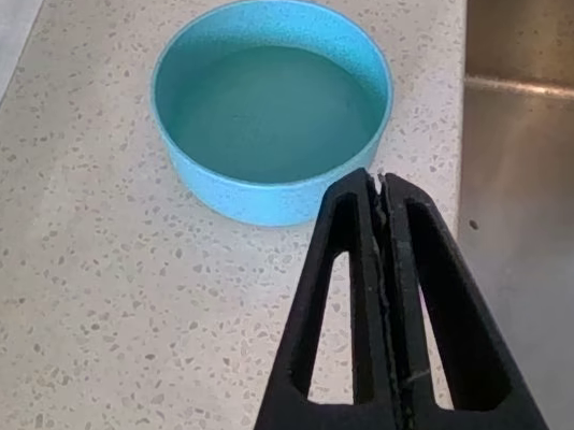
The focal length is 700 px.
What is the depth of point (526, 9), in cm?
53.2
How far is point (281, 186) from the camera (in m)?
0.307
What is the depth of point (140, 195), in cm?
35.4
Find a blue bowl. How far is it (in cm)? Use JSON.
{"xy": [272, 94], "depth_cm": 37.0}
